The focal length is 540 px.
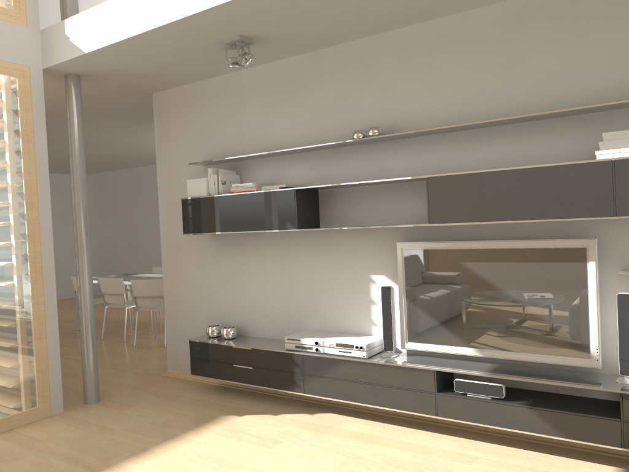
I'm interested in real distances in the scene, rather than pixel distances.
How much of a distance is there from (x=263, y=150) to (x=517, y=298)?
229cm

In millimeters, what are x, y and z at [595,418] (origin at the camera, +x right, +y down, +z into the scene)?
(1489, 965, 2887)

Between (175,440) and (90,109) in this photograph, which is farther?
(90,109)

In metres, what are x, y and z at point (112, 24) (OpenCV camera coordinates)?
(-1.38, -1.45, 3.74)

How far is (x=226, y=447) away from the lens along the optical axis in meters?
3.47

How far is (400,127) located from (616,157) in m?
1.40

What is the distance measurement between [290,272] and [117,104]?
107 inches

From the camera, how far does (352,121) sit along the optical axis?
3.97 metres

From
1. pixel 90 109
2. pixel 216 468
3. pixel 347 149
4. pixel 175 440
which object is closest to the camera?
pixel 216 468

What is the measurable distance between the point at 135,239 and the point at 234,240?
7.38 metres

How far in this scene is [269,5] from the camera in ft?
10.6

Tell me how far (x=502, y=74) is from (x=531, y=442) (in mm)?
2264

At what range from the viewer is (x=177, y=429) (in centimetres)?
383

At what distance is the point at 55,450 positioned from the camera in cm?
356

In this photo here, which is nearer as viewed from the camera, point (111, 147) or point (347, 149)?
point (347, 149)

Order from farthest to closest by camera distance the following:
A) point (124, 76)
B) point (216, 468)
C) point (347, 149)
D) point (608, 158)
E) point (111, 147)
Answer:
point (111, 147)
point (124, 76)
point (347, 149)
point (216, 468)
point (608, 158)

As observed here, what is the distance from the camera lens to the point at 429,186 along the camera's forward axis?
3347mm

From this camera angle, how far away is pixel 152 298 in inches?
259

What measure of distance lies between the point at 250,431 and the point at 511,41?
303cm

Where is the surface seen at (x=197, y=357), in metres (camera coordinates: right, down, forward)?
(-0.98, 1.02, 4.58)

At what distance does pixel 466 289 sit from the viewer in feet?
11.4

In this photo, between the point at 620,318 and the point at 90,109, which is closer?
the point at 620,318

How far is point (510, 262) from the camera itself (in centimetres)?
330
